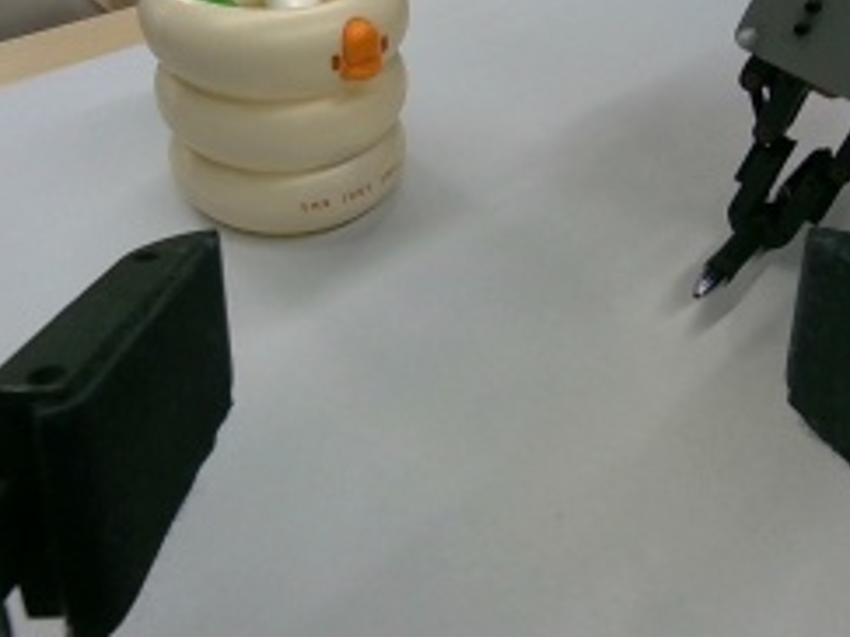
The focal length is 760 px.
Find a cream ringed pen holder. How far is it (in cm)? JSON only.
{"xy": [232, 19], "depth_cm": 25.9}
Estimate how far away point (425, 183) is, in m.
0.356
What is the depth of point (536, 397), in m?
0.263
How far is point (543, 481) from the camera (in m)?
0.237
